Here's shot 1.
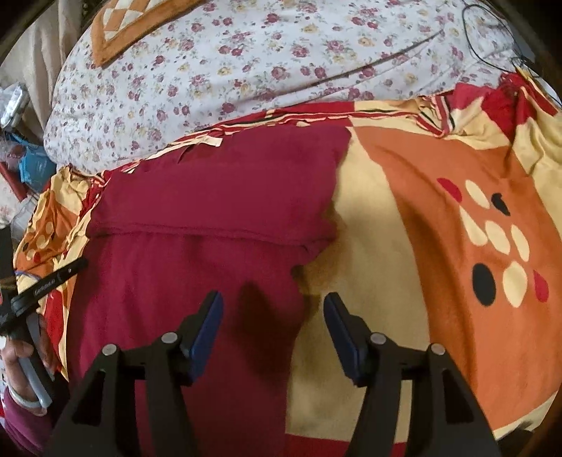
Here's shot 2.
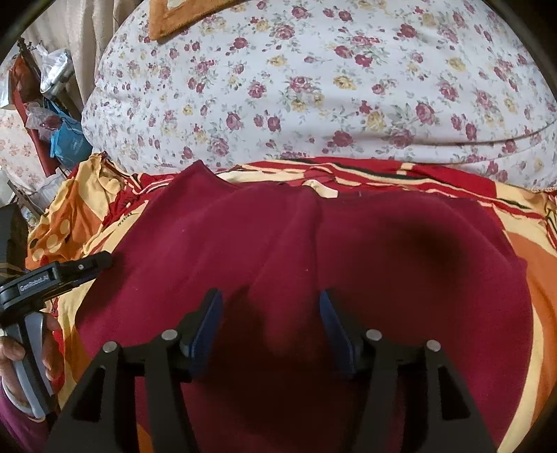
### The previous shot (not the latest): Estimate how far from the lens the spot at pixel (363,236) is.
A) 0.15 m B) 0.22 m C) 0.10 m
A

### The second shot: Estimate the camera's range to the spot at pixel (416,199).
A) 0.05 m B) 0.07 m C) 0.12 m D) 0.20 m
C

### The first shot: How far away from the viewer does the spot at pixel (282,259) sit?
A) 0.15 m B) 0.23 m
A

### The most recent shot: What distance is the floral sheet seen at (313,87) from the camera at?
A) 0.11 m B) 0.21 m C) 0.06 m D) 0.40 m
B

